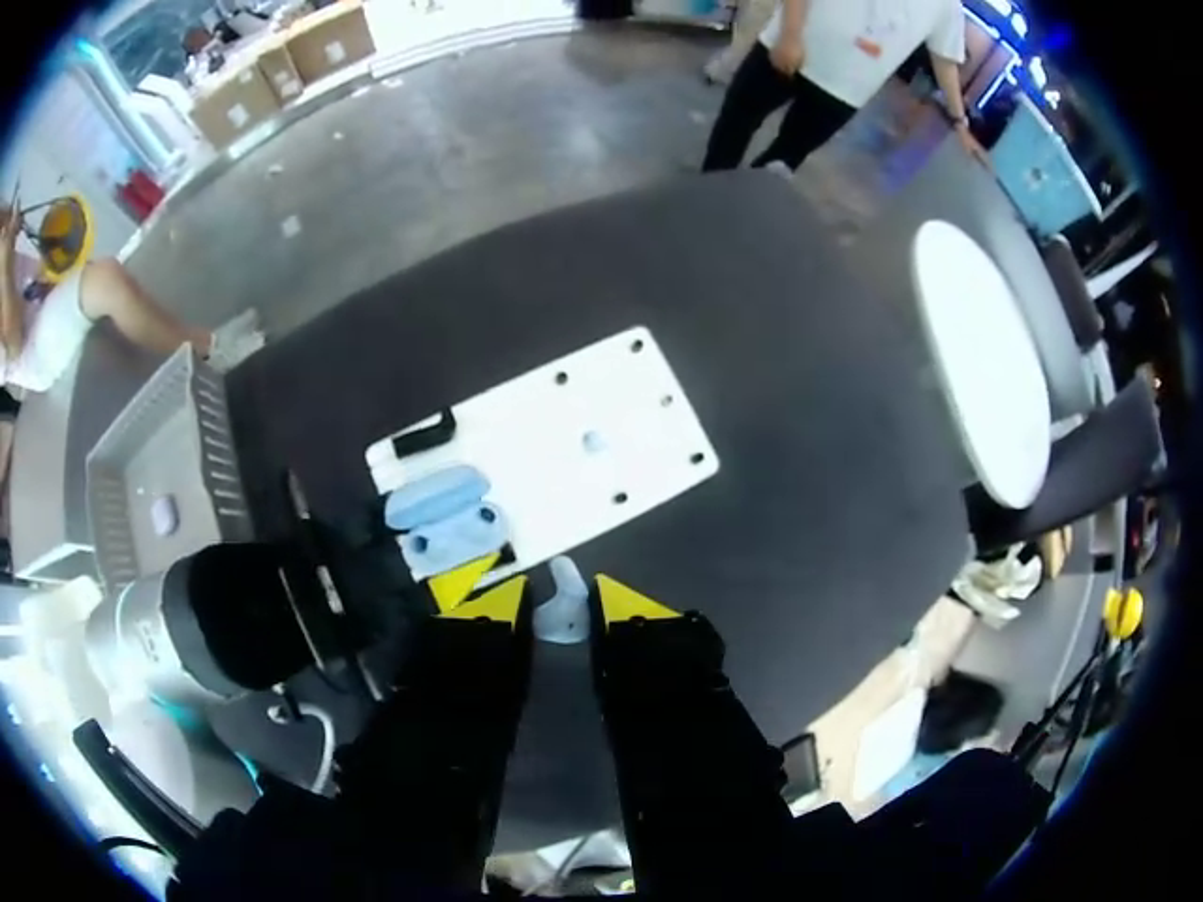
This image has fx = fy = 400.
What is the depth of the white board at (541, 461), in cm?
36.2
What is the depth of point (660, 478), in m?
0.35
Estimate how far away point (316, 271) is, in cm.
119.8
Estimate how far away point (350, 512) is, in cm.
33.3
